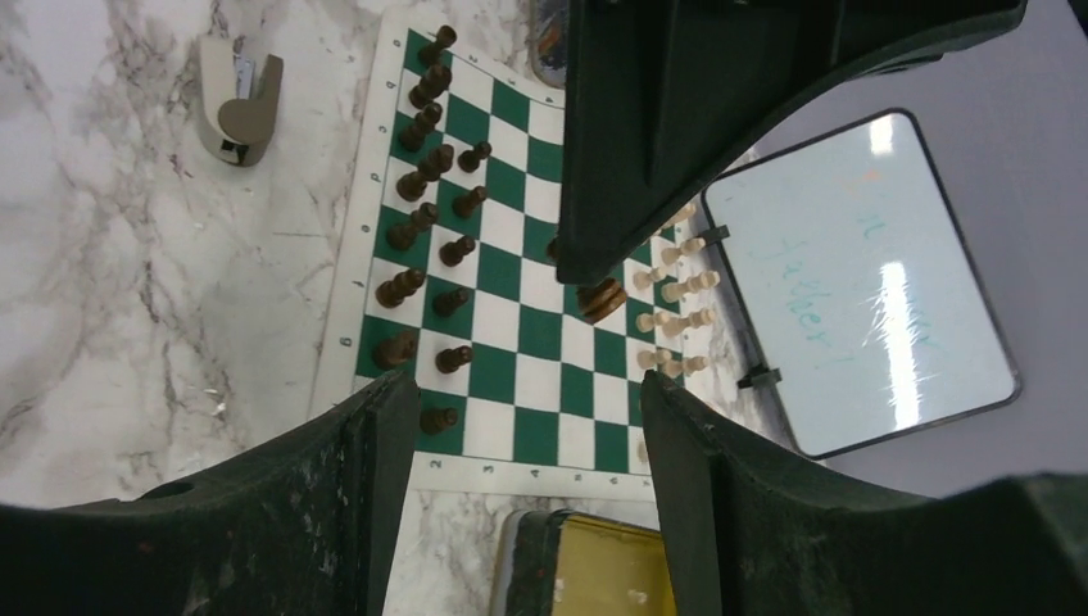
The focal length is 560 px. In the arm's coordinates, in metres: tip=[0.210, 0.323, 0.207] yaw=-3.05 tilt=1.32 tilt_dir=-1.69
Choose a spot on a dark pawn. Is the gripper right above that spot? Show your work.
Dark pawn: pixel (474, 154)
Where the gripper would land: (303, 452)
Gap right in the picture ~ 0.076 m
Gap up in the picture ~ 0.207 m
Picture right, in the arm's axes = (cos(yaw), sin(yaw)) = (cos(-3.05), sin(-3.05)) = (-0.996, -0.091)
Picture up, in the arm's axes = (-sin(yaw), cos(yaw)) = (0.091, -0.996)
Move = gap right * picture right + gap up * picture up = 0.076 * (-0.996, -0.091) + 0.207 * (0.091, -0.996) = (-0.057, -0.213) m
Target = tip + move = (0.210, 0.323) + (-0.057, -0.213) = (0.153, 0.110) m
Length of the move = sqrt((-0.057)**2 + (-0.213)**2) = 0.220 m
Lined up (within 0.02 m)? 0.220 >= 0.02, so no
